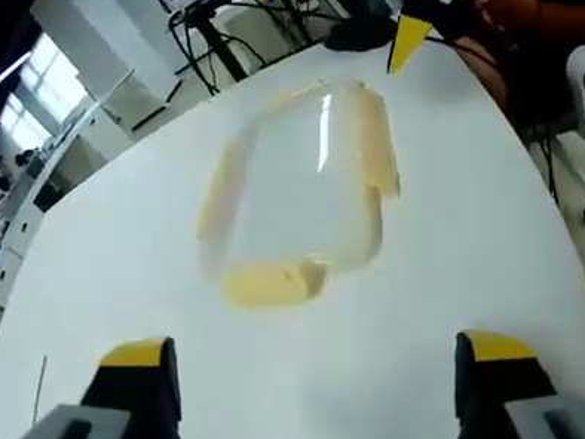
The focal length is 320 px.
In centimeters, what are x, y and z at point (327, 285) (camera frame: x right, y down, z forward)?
(2.0, 3.9, 17.9)

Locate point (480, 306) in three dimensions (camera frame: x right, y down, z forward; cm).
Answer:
(8.8, 4.3, 12.6)

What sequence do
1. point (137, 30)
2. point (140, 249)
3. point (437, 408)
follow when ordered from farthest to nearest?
point (137, 30) > point (140, 249) > point (437, 408)

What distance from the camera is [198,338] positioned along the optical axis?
0.205m

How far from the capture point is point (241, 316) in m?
0.198

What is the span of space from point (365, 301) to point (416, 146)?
11.4cm

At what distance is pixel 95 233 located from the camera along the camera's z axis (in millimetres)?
433

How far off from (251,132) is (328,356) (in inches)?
9.84

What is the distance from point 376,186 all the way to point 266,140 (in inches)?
5.86

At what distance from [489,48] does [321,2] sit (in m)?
1.467

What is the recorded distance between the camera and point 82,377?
0.826ft

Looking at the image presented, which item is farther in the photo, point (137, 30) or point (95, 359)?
point (137, 30)

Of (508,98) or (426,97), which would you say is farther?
(508,98)

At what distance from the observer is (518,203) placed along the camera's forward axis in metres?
0.139

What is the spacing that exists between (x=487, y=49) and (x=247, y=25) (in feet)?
7.308

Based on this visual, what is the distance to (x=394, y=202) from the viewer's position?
18.6cm

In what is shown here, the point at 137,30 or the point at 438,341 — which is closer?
the point at 438,341

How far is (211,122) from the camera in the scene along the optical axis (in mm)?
414

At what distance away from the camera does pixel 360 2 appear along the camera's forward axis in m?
1.406

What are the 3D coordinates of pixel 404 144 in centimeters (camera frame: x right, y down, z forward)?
(8.0, -5.3, 20.9)

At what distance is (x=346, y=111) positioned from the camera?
10.41 inches

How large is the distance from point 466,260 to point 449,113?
0.120 meters

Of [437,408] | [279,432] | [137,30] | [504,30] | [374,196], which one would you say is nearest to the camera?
[437,408]
